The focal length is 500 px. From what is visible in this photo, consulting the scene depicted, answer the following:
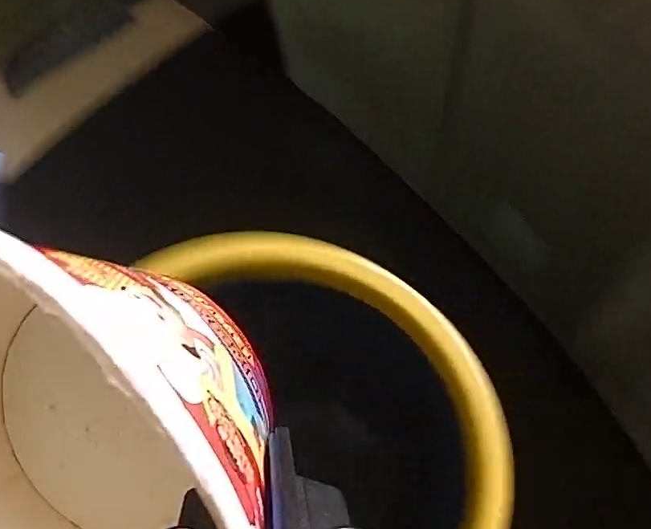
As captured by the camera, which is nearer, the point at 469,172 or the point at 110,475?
the point at 110,475

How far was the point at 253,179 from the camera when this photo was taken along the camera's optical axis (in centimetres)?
96.8

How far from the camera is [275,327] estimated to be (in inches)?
11.18

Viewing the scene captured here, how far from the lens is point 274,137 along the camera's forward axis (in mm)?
997

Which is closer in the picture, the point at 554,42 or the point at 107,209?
the point at 554,42

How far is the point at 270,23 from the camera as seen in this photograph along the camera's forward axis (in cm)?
90.6

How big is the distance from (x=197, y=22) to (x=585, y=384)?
1202mm

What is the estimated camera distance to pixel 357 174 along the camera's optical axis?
0.951 meters

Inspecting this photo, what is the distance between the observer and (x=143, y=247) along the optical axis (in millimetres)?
937

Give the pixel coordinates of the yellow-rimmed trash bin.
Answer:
[482,408]

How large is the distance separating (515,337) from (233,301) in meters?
0.692

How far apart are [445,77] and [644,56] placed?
0.308m

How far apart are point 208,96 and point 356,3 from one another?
0.514 metres

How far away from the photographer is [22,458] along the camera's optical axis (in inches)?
4.92

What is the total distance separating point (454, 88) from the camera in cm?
60.7

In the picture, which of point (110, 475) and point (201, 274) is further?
point (201, 274)

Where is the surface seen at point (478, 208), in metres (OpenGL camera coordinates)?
(0.246, 0.093, -0.764)

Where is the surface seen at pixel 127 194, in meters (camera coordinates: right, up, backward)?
(-0.414, 0.156, -0.983)
